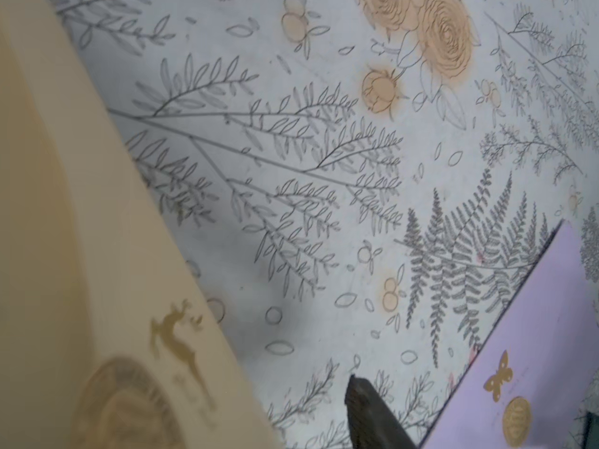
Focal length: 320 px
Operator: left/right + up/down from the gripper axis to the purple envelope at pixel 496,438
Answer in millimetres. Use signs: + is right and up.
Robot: (+120, -92)
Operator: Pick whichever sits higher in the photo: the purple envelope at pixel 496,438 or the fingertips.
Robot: the fingertips
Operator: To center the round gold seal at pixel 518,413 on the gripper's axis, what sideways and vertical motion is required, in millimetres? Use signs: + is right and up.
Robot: (+140, -90)
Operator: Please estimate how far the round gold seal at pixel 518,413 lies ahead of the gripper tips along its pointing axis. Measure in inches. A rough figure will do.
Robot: 2
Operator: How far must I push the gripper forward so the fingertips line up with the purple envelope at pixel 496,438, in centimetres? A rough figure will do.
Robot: 4
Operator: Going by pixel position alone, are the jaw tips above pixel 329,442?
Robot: yes
